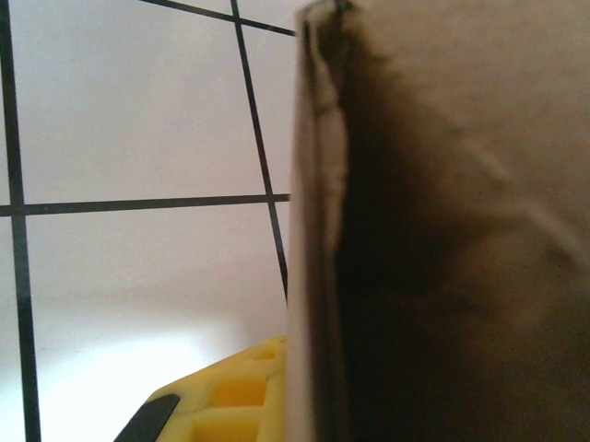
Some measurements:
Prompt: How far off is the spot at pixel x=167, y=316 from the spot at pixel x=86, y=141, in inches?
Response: approx. 3.0 inches

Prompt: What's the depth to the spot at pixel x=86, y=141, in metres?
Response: approx. 0.141 metres

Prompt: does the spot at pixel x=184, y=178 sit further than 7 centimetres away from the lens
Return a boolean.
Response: true

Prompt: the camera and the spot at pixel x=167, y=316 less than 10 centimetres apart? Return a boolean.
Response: false

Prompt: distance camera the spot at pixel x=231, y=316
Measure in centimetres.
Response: approx. 15.4 centimetres

